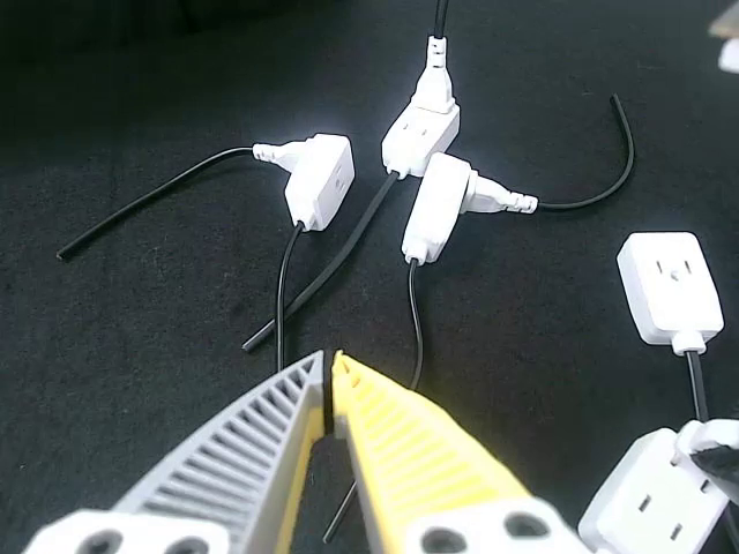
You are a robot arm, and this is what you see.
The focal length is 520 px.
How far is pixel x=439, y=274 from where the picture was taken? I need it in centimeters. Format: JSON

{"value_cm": 25.8}

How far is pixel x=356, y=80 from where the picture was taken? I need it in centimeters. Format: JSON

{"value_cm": 35.1}

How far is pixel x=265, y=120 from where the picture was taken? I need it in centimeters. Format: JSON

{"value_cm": 33.4}

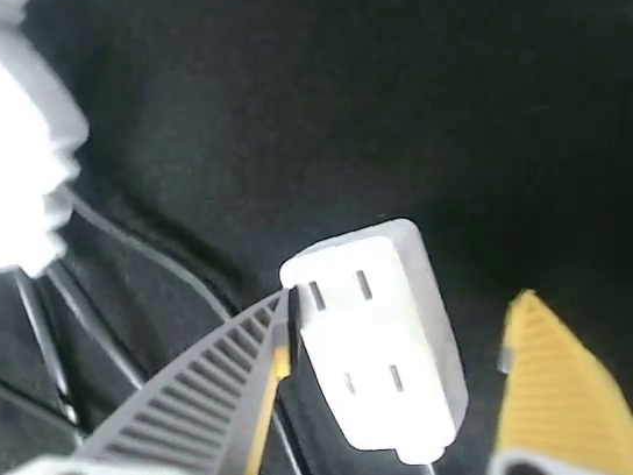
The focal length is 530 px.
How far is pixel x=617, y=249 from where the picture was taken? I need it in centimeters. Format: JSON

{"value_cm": 11.8}

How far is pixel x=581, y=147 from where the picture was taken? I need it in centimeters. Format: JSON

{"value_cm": 11.5}

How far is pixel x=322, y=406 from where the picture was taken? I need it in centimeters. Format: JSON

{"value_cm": 14.5}

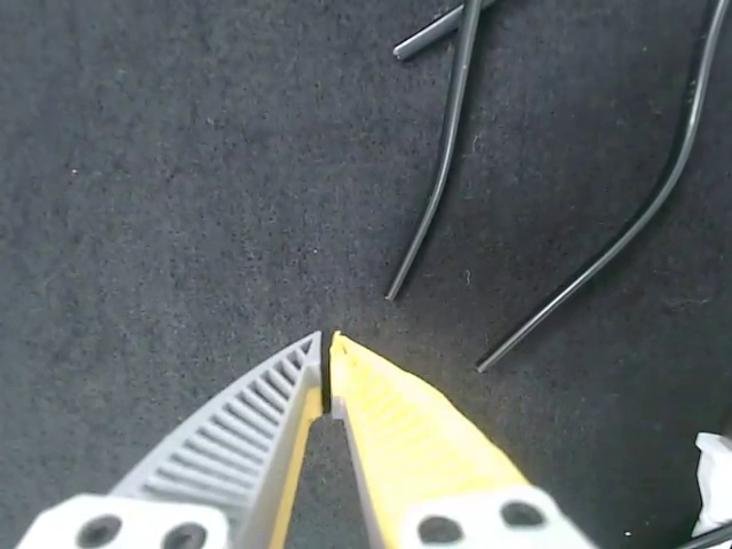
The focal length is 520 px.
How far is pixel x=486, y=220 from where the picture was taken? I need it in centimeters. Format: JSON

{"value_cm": 15.1}

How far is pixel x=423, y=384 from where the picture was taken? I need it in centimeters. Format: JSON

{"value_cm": 11.1}

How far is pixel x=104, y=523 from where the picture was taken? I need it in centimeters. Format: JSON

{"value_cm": 7.2}

